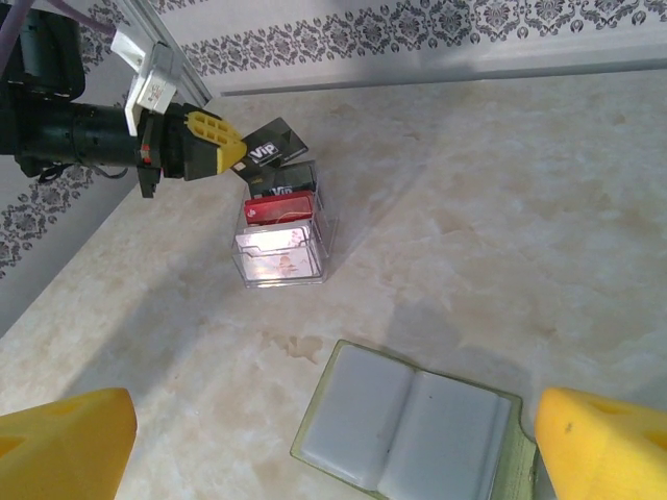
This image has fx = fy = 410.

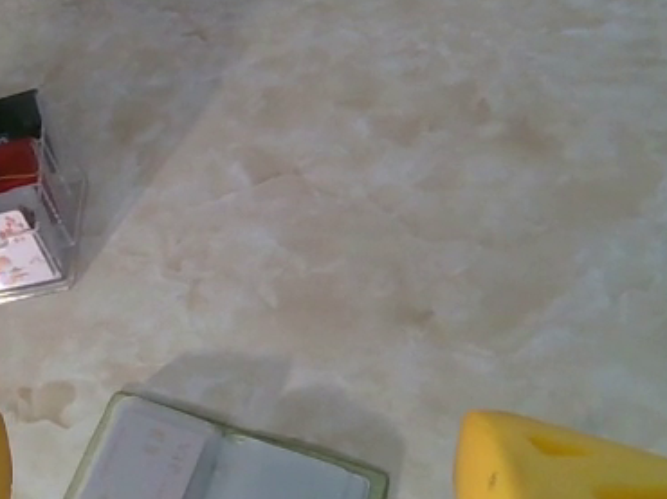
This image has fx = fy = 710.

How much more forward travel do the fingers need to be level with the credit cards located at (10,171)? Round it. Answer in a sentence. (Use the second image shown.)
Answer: Only counting the approach direction, the credit cards located at (10,171) is forward of the fingertip plane by 14 inches.
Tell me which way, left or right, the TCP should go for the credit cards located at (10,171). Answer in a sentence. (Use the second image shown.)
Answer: The credit cards located at (10,171) is positioned to the gripper's left.
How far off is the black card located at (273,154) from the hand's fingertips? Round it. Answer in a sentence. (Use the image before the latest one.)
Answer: The Euclidean distance from the gripper fingertips to the black card located at (273,154) is 15 inches.
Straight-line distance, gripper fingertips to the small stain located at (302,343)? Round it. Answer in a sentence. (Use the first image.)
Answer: The straight-line distance between the gripper tips and the small stain located at (302,343) is 13 inches.
